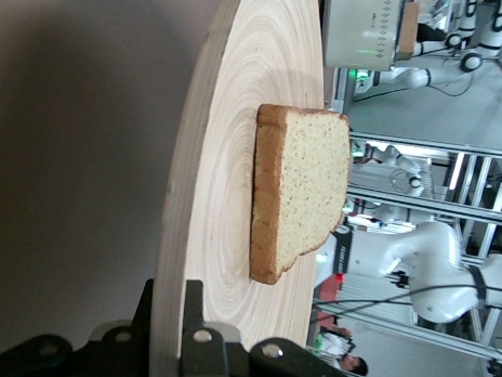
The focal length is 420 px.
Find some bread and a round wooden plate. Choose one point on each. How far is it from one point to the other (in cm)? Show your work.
Bread: pixel (302, 145), depth ≈ 25.4 cm
Round wooden plate: pixel (259, 59), depth ≈ 21.8 cm
Difference across the image ≈ 5.5 cm
Depth difference = 25.4 − 21.8 = 3.6 cm
Straight-line distance = √(difference across the image² + depth difference²) = √(5.5² + 3.6²) = 6.6 cm
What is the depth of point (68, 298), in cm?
24.6
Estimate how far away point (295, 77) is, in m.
0.28
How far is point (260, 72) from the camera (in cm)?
22.4
